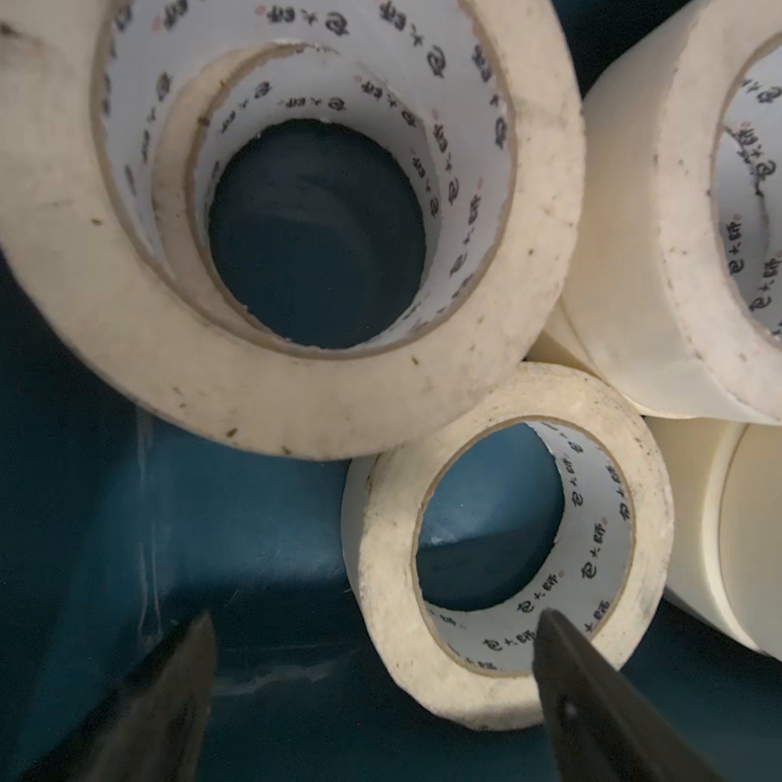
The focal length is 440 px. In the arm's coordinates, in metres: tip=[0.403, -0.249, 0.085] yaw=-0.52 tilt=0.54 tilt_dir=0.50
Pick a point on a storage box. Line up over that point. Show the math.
Storage box: pixel (18, 475)
Where the gripper would land: (314, 528)
Gap right in the picture ~ -0.070 m
Gap up in the picture ~ 0.034 m
Picture right, in the arm's axes = (cos(yaw), sin(yaw)) = (cos(-0.52), sin(-0.52)) = (0.868, -0.497)
Picture up, in the arm's axes = (-sin(yaw), cos(yaw)) = (0.497, 0.868)
Move = gap right * picture right + gap up * picture up = -0.070 * (0.868, -0.497) + 0.034 * (0.497, 0.868) = (-0.044, 0.064) m
Target = tip + move = (0.403, -0.249) + (-0.044, 0.064) = (0.359, -0.185) m
Distance to move = sqrt((-0.044)**2 + 0.064**2) = 0.078 m
Lined up to begin with (within 0.02 m)? 0.078 >= 0.02, so no
